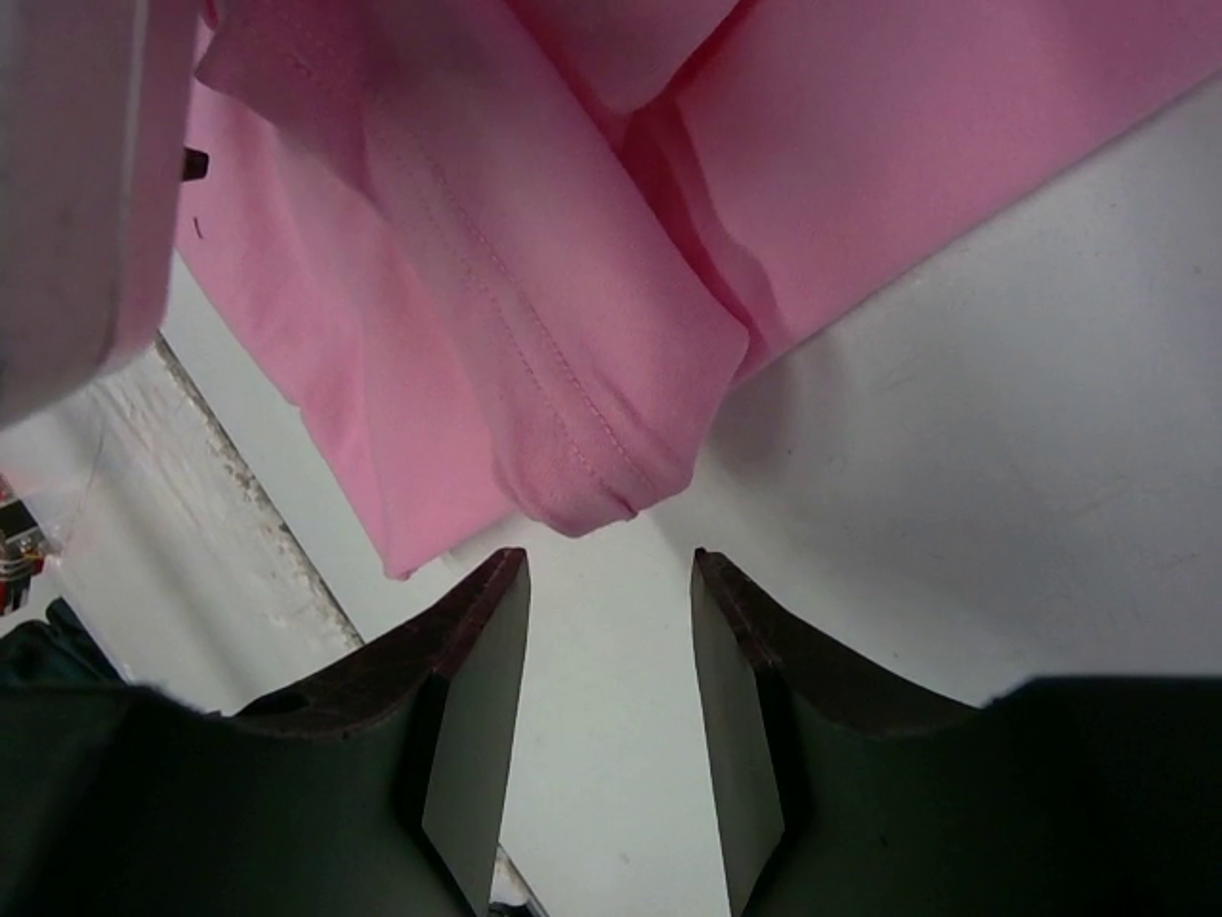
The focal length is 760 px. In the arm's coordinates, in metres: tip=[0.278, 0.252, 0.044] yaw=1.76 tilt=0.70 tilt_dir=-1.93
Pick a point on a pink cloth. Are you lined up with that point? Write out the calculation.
Pink cloth: pixel (503, 234)
Where the gripper would land if lowered straight down: (700, 480)
Offset right in the picture ≈ -0.025 m
Offset up in the picture ≈ 0.060 m
Picture right, in the arm's axes = (cos(yaw), sin(yaw)) = (cos(1.76), sin(1.76)) = (-0.188, 0.982)
Picture up, in the arm's axes = (-sin(yaw), cos(yaw)) = (-0.982, -0.188)
Move = offset right × picture right + offset up × picture up = -0.025 × (-0.188, 0.982) + 0.060 × (-0.982, -0.188) = (-0.054, -0.036) m
Target = tip + move = (0.278, 0.252) + (-0.054, -0.036) = (0.224, 0.216) m
Length of the move = √((-0.054)² + (-0.036)²) = 0.065 m
Lined up (within 0.02 m)? 0.065 ≥ 0.02, so no
